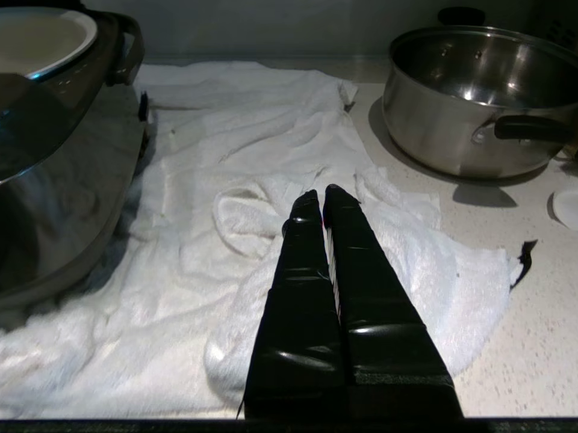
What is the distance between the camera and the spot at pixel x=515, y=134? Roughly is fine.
Approximately 36 centimeters.
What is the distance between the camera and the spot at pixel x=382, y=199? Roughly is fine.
Approximately 42 centimeters.
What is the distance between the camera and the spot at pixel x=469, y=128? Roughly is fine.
Approximately 42 centimeters.
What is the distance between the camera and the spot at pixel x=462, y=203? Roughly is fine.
Approximately 45 centimeters.
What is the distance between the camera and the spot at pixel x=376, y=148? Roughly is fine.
Approximately 53 centimeters.
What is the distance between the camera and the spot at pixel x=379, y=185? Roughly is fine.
Approximately 42 centimeters.
